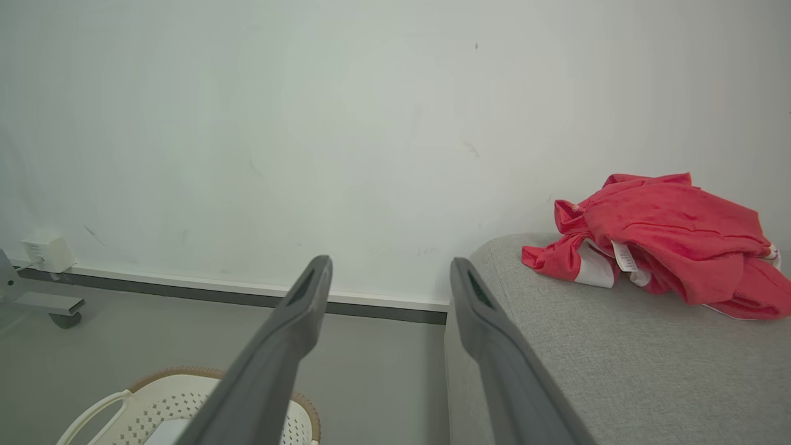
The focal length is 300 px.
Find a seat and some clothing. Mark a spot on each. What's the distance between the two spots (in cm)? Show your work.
Seat: pixel (617, 364), depth ~ 24.7 cm
Clothing: pixel (661, 237), depth ~ 25.3 cm
Gap across the image ~ 11.7 cm
Depth gap = 25.3 - 24.7 = 0.6 cm
Total distance = sqrt(gap across the image**2 + depth gap**2) = sqrt(11.7**2 + 0.6**2) = 11.7 cm
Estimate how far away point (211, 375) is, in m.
0.454
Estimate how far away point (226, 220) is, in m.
0.677
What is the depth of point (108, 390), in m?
0.570
